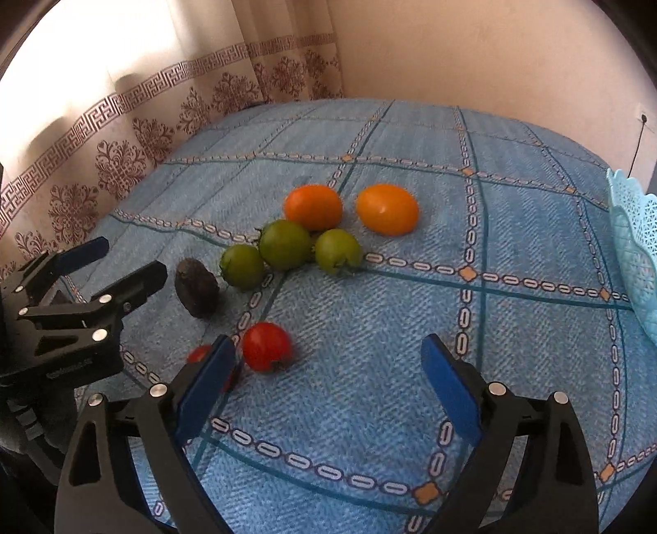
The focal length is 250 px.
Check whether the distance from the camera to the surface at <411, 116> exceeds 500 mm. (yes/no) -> no
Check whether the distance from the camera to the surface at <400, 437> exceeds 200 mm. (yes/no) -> no
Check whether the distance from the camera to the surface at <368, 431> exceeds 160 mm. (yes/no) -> no
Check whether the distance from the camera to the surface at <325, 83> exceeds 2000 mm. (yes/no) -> no
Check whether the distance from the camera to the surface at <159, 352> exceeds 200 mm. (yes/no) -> no
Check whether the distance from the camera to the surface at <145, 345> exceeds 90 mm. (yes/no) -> yes
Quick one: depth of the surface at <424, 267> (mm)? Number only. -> 152
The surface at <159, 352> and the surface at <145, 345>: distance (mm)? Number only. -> 16
